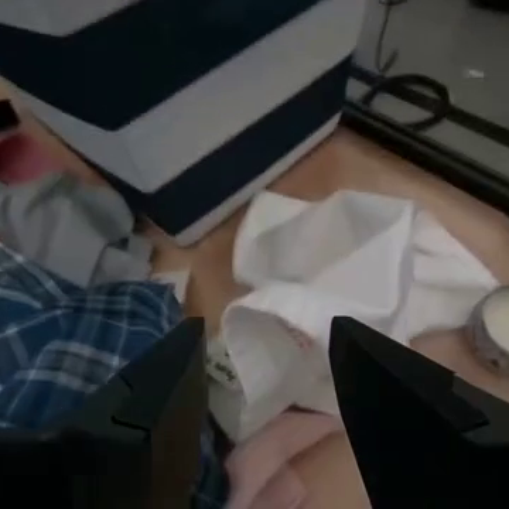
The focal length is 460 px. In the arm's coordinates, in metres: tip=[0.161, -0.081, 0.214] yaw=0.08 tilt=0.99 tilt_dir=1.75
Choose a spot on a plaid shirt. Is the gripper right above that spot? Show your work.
Plaid shirt: pixel (14, 341)
Where the gripper would land: (294, 486)
Error right in the image ≈ -0.145 m
Error up in the image ≈ 0.059 m
Image right, in the arm's axes = (cos(yaw), sin(yaw)) = (cos(0.08), sin(0.08)) = (0.997, 0.080)
Image up, in the arm's axes = (-sin(yaw), cos(yaw)) = (-0.080, 0.997)
Move = error right * image right + error up * image up = -0.145 * (0.997, 0.080) + 0.059 * (-0.080, 0.997) = (-0.149, 0.047) m
New position = tip + move = (0.161, -0.081) + (-0.149, 0.047) = (0.012, -0.034) m
Length of the move = sqrt((-0.149)^2 + 0.047^2) = 0.156 m
Lined up (within 0.02 m)? 0.156 >= 0.02, so no
